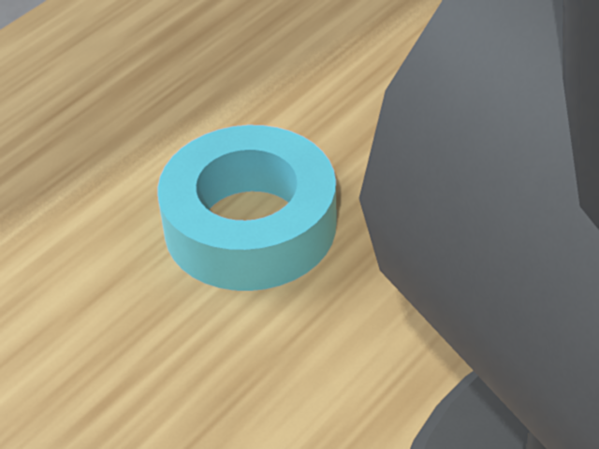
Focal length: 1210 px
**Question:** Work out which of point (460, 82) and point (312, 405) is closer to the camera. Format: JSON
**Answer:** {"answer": "point (460, 82)"}

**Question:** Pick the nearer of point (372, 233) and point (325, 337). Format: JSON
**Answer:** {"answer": "point (372, 233)"}

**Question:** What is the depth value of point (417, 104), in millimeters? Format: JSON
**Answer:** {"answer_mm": 201}

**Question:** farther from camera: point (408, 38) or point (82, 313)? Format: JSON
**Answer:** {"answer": "point (408, 38)"}

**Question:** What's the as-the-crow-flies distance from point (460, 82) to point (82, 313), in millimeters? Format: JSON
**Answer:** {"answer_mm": 205}

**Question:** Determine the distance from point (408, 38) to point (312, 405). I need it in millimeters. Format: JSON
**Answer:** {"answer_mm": 172}

